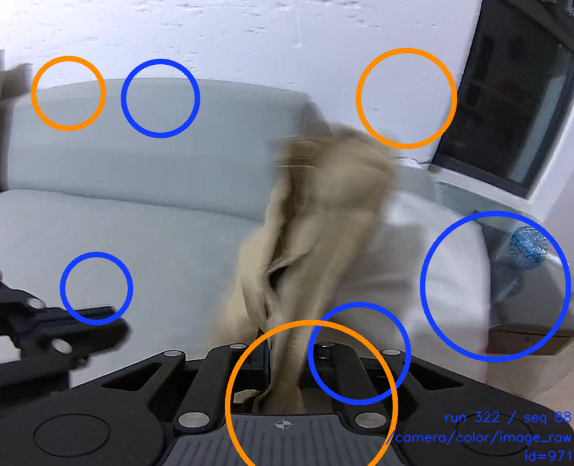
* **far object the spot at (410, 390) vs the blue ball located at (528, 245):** blue ball located at (528, 245)
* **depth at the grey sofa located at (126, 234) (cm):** 42
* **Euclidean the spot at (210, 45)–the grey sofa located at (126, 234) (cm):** 39
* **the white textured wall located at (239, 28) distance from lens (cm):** 48
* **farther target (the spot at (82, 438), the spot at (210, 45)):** spot at (210, 45)
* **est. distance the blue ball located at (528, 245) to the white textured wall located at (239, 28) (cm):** 63
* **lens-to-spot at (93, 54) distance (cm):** 51
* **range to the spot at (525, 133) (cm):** 56
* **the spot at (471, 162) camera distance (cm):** 63
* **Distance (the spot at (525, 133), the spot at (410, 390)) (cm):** 82
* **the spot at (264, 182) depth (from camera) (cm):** 54
